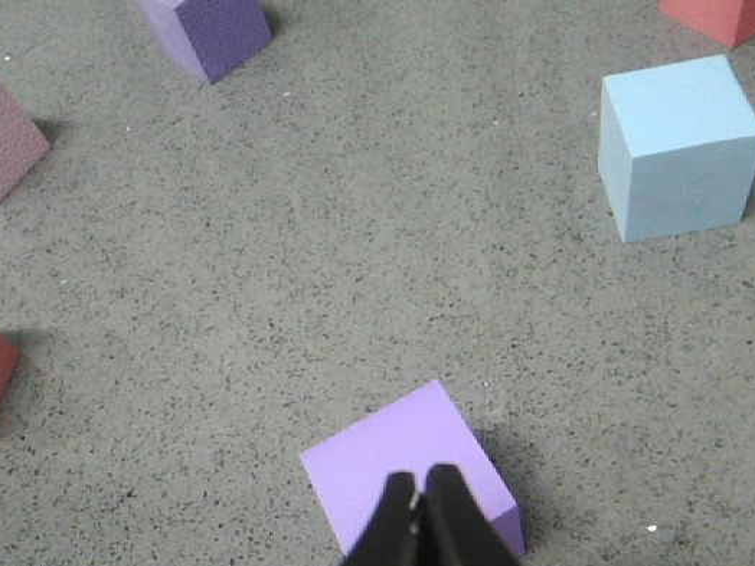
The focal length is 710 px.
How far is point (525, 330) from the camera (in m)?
0.355
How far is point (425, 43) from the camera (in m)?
0.494
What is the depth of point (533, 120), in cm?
43.6
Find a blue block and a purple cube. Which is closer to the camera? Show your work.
Blue block: at (680, 128), depth: about 33.2 cm
Purple cube: at (211, 36), depth: about 48.6 cm
Compare the depths: 33.2 < 48.6
Closer: blue block
